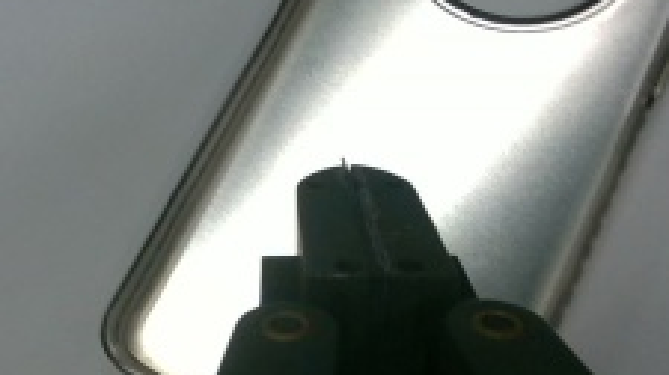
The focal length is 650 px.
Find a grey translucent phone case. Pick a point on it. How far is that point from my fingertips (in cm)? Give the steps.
Where the fingertips would meet: pixel (350, 219), depth ≈ 11.4 cm
Grey translucent phone case: pixel (465, 96), depth ≈ 14.5 cm
Forward = object depth - fingertip depth = 14.5 - 11.4 = 3.1 cm
Right of the fingertips ≈ 2.8 cm
Down from the fingertips ≈ -2.5 cm
Total distance = sqrt(forward^2 + right^2 + down^2) = sqrt(3.1^2 + 2.8^2 + (-2.5)^2) = 4.9 cm
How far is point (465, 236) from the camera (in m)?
0.14
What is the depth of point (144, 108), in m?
0.16
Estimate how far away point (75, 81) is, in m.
0.16
